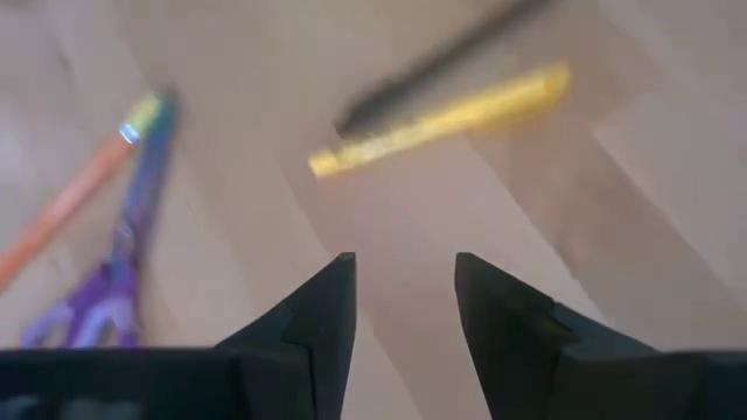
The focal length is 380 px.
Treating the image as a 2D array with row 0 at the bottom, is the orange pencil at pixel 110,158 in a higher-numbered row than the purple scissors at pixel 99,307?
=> yes
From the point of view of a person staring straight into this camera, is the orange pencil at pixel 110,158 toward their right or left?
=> right
